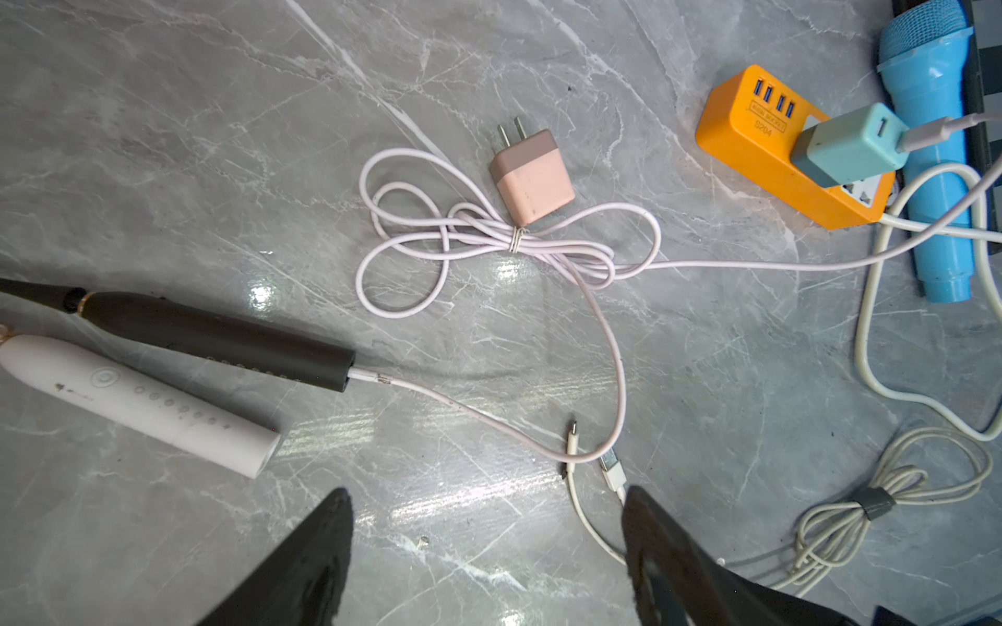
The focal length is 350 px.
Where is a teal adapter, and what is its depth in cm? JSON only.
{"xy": [843, 151], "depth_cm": 22.9}
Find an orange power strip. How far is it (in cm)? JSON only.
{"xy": [756, 116], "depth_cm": 25.1}
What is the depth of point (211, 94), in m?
0.205
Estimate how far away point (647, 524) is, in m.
0.082
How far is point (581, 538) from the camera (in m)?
0.265
